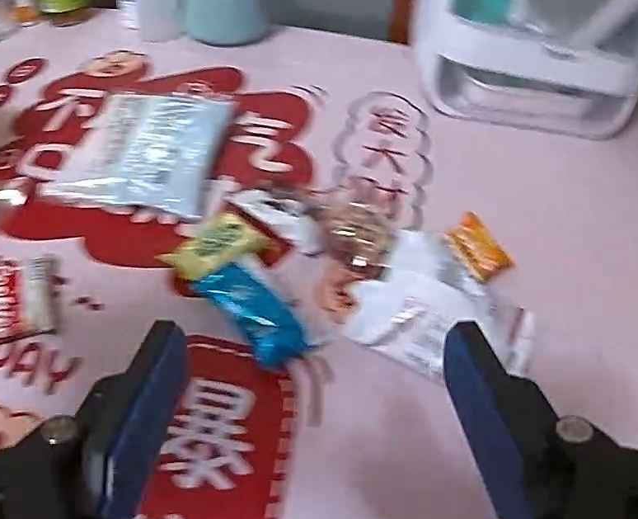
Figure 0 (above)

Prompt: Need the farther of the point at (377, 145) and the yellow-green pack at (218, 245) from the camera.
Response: the point at (377, 145)

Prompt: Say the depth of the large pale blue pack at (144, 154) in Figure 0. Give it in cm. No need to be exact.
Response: 39 centimetres

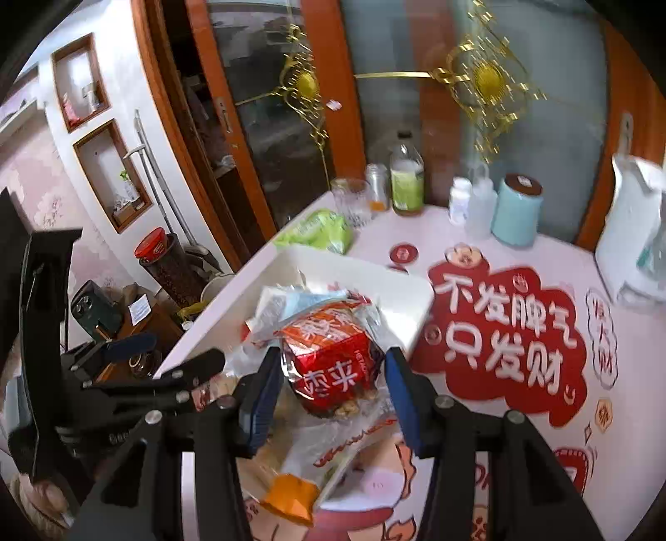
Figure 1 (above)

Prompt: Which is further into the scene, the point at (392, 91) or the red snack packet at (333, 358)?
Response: the point at (392, 91)

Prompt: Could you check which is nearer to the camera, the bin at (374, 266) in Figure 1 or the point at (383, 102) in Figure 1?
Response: the bin at (374, 266) in Figure 1

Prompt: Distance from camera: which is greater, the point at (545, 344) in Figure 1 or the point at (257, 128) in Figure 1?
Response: the point at (257, 128) in Figure 1

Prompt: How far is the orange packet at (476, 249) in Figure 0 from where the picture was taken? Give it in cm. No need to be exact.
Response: 36 centimetres

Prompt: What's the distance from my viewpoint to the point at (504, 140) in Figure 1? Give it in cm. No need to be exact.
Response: 39 centimetres

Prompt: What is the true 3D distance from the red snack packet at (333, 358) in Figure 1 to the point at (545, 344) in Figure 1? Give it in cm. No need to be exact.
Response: 39 centimetres

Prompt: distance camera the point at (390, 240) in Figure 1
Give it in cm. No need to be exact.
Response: 51 centimetres

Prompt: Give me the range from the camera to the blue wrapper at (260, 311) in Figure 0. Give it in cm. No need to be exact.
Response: 31 centimetres

